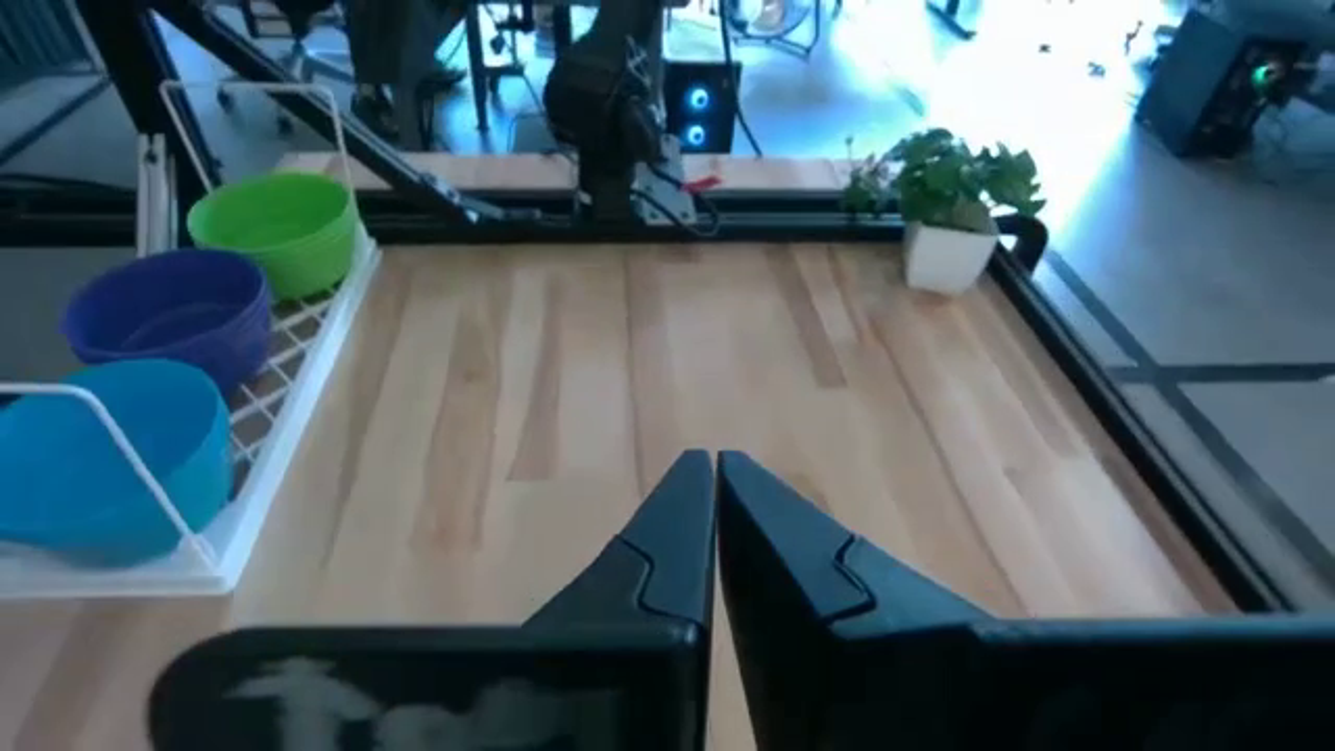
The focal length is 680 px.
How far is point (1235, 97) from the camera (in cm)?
270.6
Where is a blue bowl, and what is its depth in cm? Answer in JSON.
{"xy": [86, 482], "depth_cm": 39.2}
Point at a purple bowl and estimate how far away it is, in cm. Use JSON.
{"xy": [174, 305], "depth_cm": 49.0}
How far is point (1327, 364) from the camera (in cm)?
191.8
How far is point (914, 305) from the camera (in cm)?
60.5
